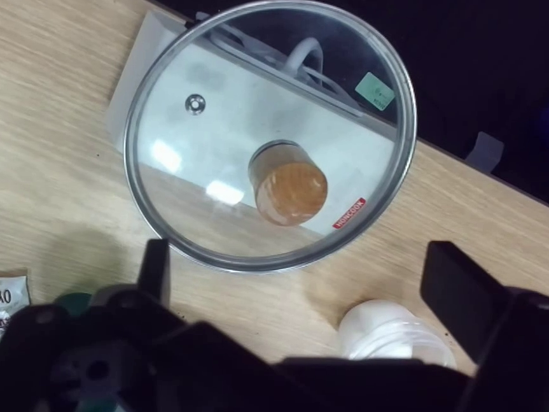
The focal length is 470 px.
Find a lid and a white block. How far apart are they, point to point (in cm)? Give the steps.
Lid: at (219, 141), depth ~ 28.2 cm
White block: at (140, 70), depth ~ 27.4 cm
Gap across the image ~ 6.2 cm
Depth gap = 28.2 - 27.4 = 0.8 cm
Distance = sqrt(gap across the image**2 + depth gap**2) = sqrt(6.2**2 + 0.8**2) = 6.3 cm
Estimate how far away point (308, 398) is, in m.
0.075
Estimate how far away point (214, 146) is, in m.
0.284
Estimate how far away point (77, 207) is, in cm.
36.1
